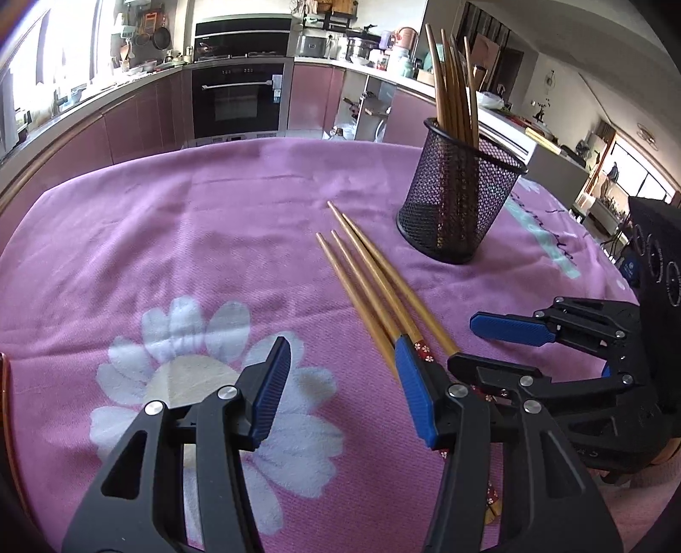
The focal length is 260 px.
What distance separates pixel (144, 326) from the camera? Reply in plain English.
I'd say 0.117 m.
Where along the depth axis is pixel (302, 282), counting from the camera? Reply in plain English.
The depth is 0.161 m.
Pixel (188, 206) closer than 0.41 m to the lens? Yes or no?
yes
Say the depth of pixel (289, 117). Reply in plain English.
Its depth is about 1.880 m.
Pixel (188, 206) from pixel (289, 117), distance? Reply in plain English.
Looks like 2.129 m.
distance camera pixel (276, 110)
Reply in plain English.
Somewhere near 1.791 m.
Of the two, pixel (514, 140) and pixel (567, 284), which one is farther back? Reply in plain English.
That's pixel (514, 140).
